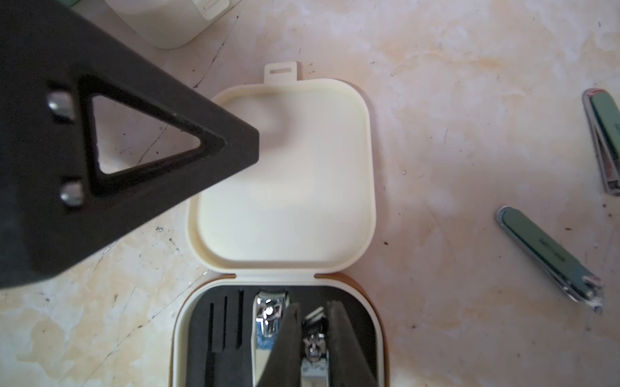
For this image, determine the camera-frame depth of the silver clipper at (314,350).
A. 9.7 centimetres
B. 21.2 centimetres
A.
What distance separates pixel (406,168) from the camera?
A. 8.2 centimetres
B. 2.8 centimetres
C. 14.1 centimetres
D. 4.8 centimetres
C.
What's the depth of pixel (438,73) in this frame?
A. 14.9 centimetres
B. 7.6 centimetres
A.
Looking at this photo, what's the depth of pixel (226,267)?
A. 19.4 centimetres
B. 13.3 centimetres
B.
